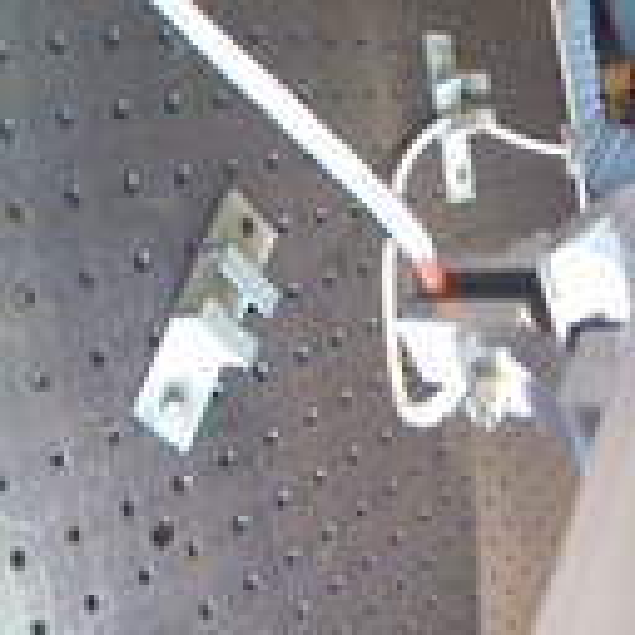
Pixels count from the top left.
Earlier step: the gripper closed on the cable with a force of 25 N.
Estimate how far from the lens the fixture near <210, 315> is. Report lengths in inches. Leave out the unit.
7.7
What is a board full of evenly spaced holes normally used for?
It is used for mounting parts and fixtures in chosen positions.
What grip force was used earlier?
25 N.
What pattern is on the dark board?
It has a regular grid of small round holes.
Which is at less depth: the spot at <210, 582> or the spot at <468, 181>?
spot at <210, 582>
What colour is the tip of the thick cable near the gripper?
Orange-red.
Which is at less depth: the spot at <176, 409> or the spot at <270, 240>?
spot at <176, 409>
